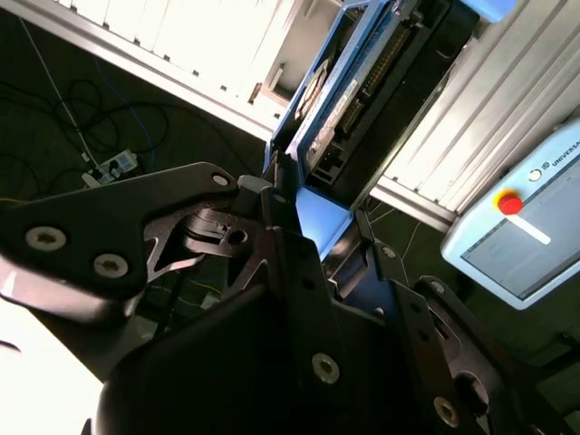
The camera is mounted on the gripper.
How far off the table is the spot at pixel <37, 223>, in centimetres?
43.9 cm.
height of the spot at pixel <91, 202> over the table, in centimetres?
42.7 cm.
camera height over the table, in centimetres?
49.7 cm.
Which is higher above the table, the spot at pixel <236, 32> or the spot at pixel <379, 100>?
The spot at pixel <379, 100>.
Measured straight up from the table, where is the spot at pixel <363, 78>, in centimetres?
35.8 cm.
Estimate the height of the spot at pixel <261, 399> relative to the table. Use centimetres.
45.9 cm.
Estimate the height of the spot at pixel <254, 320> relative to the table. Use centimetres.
44.1 cm.
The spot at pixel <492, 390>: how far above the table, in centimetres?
43.7 cm.
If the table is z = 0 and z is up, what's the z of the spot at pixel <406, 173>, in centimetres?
0.0 cm.
